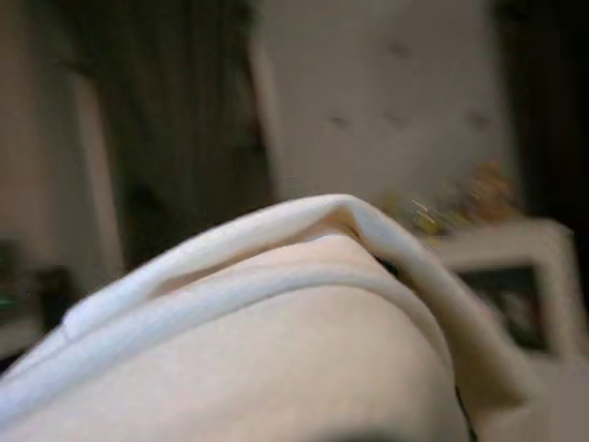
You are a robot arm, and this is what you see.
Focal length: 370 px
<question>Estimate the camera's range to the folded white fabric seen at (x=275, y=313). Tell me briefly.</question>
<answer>The folded white fabric seen at (x=275, y=313) sits 7.9 cm from the camera.</answer>
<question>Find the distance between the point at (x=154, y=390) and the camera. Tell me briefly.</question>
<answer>The point at (x=154, y=390) is at a depth of 6.6 cm.</answer>
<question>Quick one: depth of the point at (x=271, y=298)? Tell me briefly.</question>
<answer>The z-distance from the camera to the point at (x=271, y=298) is 8.3 cm.</answer>
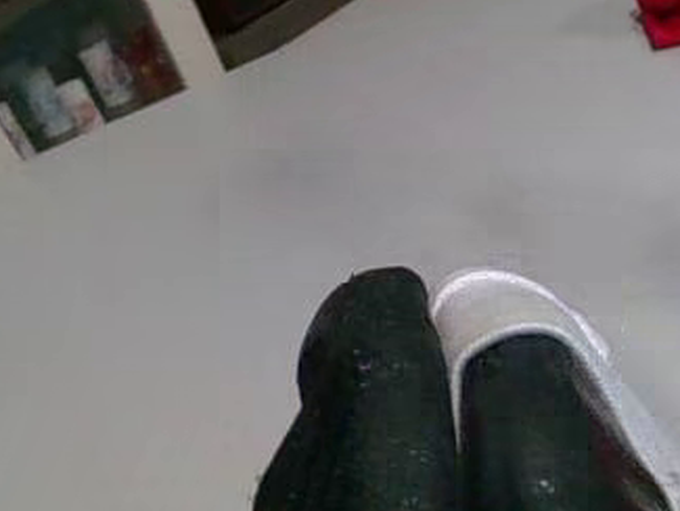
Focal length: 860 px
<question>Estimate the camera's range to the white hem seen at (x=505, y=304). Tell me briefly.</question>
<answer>The white hem seen at (x=505, y=304) sits 8.6 cm from the camera.</answer>
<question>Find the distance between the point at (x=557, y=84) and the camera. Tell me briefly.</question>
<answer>The point at (x=557, y=84) is at a depth of 51.2 cm.</answer>
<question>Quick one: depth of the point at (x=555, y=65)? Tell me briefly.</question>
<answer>The z-distance from the camera to the point at (x=555, y=65) is 53.5 cm.</answer>
